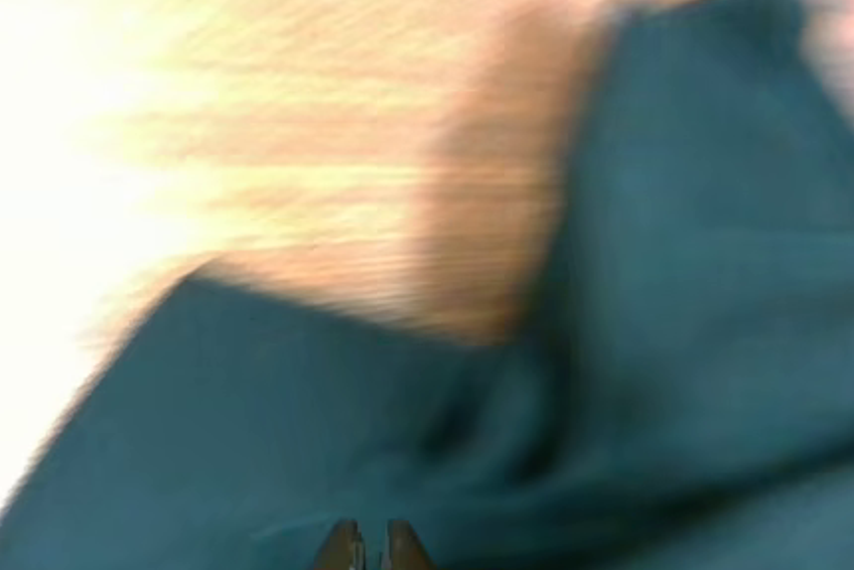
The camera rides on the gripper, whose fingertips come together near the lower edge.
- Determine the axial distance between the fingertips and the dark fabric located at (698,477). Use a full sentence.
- Along the tool axis, the dark fabric located at (698,477) sits beyond the tool tip by 9.2 centimeters.
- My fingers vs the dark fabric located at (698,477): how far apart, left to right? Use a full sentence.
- Lining my fingers up with the dark fabric located at (698,477) takes a sideways move of 10.3 centimeters to the right.
